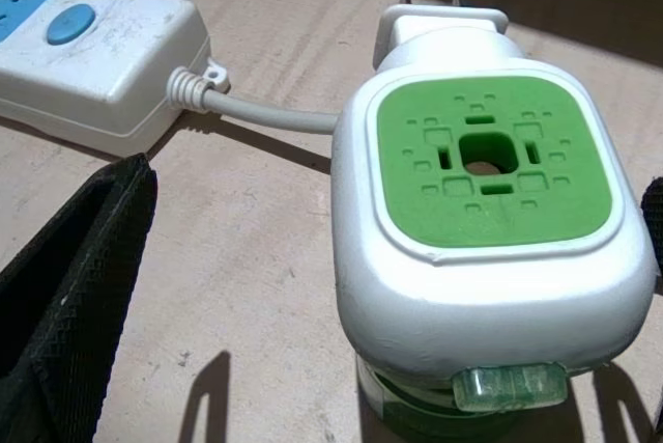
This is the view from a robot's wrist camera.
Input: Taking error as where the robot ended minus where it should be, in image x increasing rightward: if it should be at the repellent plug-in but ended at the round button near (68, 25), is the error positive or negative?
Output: negative
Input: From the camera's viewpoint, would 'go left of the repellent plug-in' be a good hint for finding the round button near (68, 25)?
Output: yes
